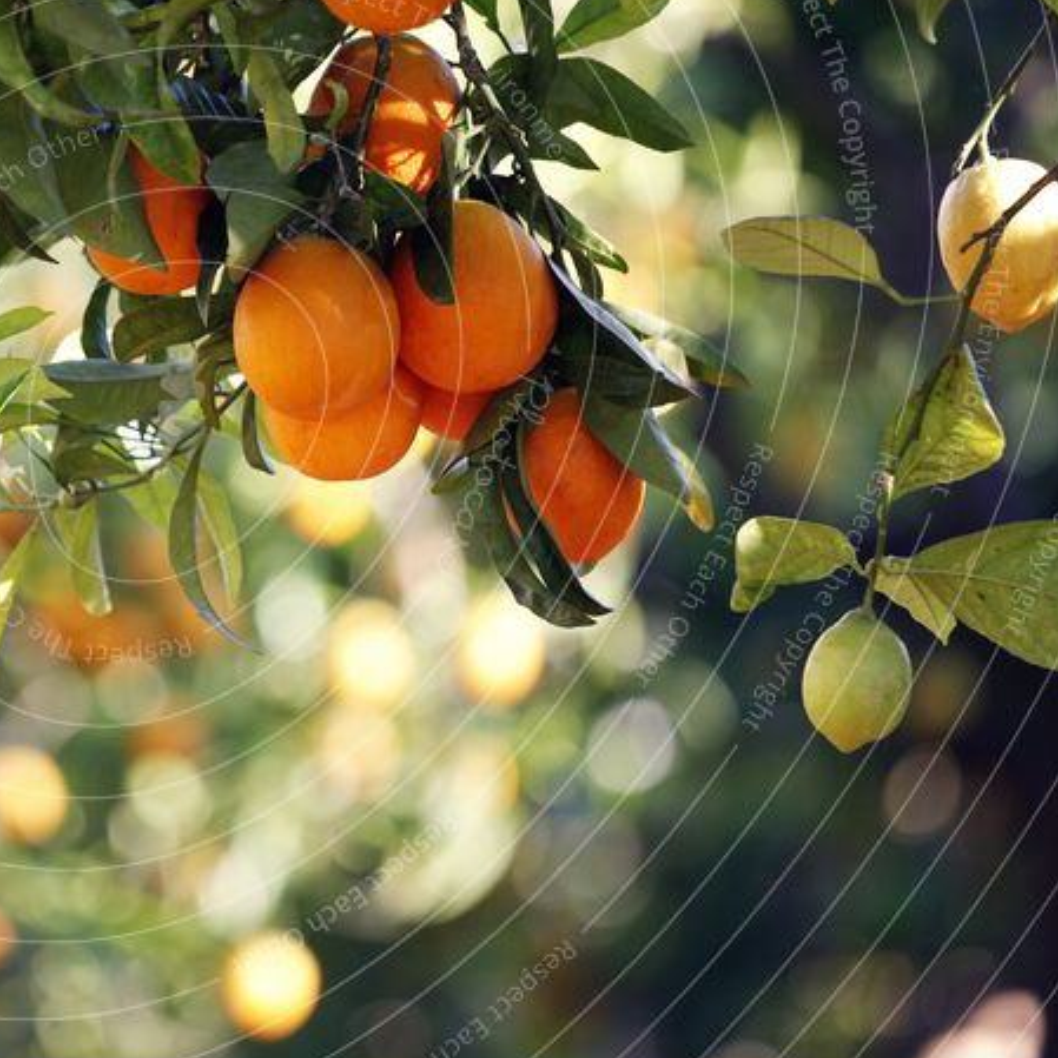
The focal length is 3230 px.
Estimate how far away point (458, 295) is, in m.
1.29
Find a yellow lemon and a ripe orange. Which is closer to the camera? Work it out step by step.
Yellow lemon: pixel (1019, 246), depth ≈ 146.0 cm
Ripe orange: pixel (479, 305), depth ≈ 128.9 cm
Depths: 128.9 < 146.0
Answer: ripe orange
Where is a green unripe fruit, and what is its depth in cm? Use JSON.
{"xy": [856, 682], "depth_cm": 135.7}
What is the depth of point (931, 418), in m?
1.42
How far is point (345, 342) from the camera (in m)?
1.28
